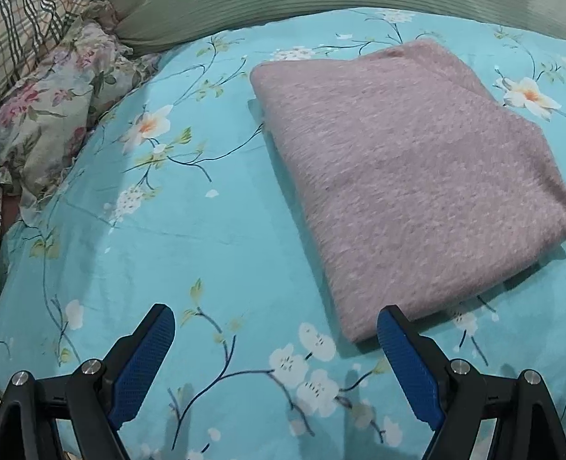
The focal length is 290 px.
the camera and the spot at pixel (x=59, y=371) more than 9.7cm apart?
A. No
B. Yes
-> B
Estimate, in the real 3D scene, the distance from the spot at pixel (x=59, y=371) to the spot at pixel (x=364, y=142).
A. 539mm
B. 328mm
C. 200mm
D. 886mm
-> B
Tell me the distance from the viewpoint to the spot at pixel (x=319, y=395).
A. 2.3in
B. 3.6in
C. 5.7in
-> C
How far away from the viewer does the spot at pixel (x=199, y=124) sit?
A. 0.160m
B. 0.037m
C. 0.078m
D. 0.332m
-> D
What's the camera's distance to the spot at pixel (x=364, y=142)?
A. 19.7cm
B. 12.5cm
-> A
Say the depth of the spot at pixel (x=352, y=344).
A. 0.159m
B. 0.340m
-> A
